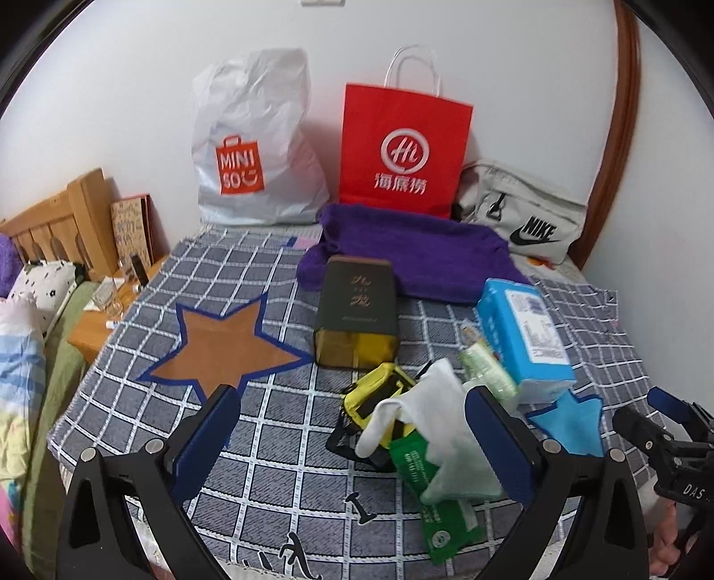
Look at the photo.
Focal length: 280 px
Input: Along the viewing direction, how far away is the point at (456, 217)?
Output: around 56.0 centimetres
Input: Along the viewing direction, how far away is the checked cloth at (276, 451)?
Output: around 21.1 centimetres
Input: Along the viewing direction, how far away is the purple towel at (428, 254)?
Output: around 45.7 centimetres
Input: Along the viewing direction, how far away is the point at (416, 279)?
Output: around 35.2 centimetres
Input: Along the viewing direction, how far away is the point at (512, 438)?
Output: around 7.0 centimetres
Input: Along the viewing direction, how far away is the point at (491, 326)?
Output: around 31.5 centimetres
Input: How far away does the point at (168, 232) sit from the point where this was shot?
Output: around 66.2 centimetres
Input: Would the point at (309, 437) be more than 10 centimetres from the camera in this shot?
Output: yes
